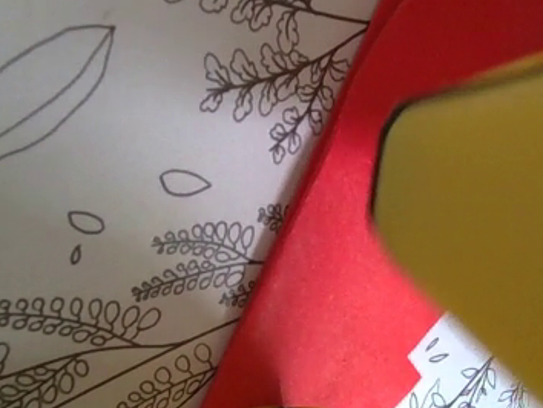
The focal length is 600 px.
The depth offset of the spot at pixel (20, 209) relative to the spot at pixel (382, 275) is -4 cm.
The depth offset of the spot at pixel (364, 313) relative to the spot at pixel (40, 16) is 4 cm.
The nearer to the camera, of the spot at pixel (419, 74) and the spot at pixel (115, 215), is the spot at pixel (115, 215).
